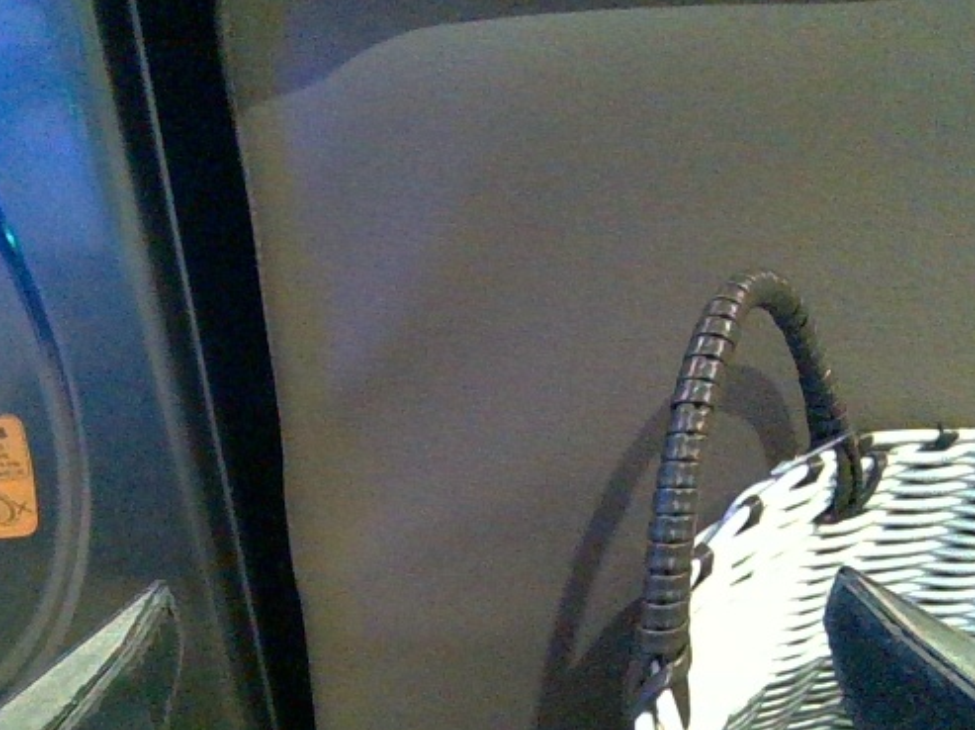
In the left-right direction, the dark wrapped handle seen at column 687, row 450 is displaced from the claw by 5.9 cm right.
The approach-axis offset between the TCP and the dark wrapped handle seen at column 687, row 450 is 9.1 cm.
Right now, the washing machine seen at column 46, row 331 is 25.8 cm from the gripper tips.
